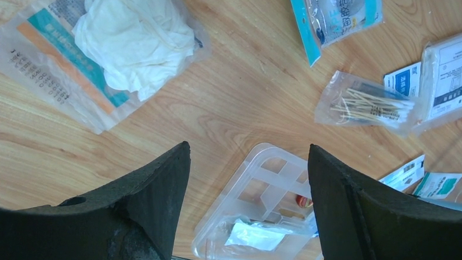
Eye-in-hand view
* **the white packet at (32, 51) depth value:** 18.2 cm
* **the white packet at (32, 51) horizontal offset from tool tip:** left 14.5 cm
